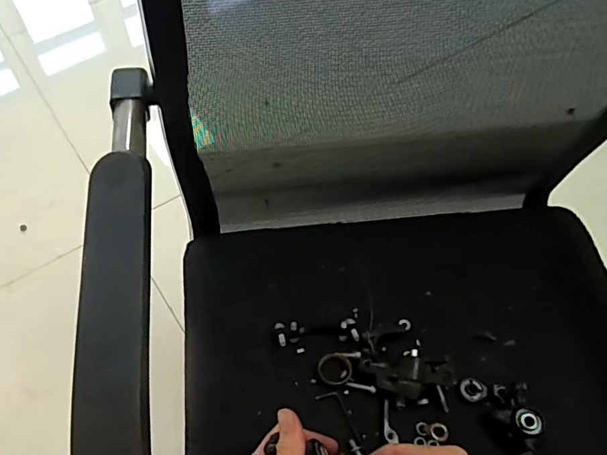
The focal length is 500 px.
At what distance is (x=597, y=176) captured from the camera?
1184 millimetres

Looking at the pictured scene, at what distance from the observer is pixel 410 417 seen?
0.477 metres

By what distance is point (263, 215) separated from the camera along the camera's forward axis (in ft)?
2.092

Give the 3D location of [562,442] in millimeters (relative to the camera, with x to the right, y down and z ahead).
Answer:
(232, 197, 469)

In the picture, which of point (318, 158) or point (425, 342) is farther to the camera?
point (318, 158)

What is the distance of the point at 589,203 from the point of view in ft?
3.980

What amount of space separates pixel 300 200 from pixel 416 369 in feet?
0.854

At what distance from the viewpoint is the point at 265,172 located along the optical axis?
61.4 cm

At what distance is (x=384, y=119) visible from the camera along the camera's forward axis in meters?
0.606

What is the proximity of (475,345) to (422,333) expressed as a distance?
0.052m

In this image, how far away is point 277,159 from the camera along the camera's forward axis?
609mm

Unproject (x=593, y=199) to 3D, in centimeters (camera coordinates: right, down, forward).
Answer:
(63.6, -5.7, 120.6)

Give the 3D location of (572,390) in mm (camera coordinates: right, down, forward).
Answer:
(255, 158, 502)

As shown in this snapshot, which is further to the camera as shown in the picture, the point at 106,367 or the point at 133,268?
the point at 133,268

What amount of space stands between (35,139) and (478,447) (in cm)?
133.2

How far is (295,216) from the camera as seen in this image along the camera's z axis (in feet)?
2.088

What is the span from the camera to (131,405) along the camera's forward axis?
0.900 ft

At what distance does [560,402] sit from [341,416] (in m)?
0.209

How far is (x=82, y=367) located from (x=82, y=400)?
2.0 cm

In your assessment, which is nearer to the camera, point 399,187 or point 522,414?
point 522,414

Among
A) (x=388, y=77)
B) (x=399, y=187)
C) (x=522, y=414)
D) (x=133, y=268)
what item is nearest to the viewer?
(x=133, y=268)

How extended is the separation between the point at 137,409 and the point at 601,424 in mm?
432

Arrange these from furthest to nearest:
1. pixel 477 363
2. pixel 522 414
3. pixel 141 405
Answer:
pixel 477 363 > pixel 522 414 > pixel 141 405
